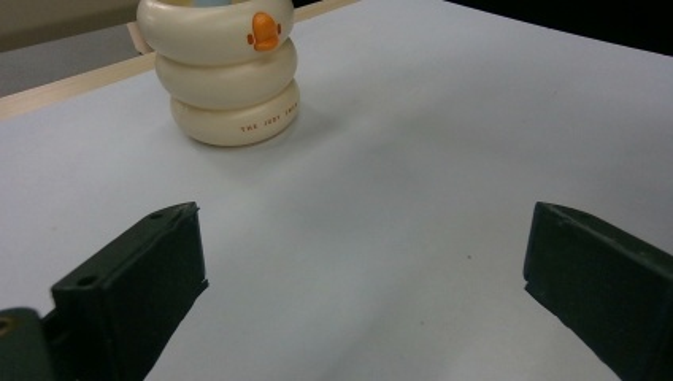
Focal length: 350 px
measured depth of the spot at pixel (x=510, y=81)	0.349 m.
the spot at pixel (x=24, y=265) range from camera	0.196 m.
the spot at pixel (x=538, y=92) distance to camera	0.334 m.
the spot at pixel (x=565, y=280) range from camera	0.077 m.
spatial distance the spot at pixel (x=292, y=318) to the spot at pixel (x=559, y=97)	0.320 m.
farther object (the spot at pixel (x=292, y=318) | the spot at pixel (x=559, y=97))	The spot at pixel (x=559, y=97).
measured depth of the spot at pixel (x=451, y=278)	0.194 m.
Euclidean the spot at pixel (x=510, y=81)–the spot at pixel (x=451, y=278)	0.250 m.
